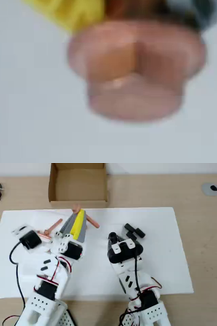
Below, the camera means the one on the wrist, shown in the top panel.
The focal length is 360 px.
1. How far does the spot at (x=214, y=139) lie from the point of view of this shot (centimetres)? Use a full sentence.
The spot at (x=214, y=139) has a depth from the camera of 38.1 centimetres.
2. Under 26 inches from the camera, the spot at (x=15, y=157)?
Yes
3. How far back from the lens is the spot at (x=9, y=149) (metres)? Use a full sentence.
Relative to the camera, the spot at (x=9, y=149) sits at a depth of 0.389 metres.
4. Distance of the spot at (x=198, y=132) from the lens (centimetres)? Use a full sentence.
The estimated depth of the spot at (x=198, y=132) from the camera is 38.2 centimetres.
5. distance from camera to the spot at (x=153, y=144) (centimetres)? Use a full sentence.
The spot at (x=153, y=144) sits 38.4 centimetres from the camera.
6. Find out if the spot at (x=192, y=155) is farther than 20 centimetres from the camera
Yes
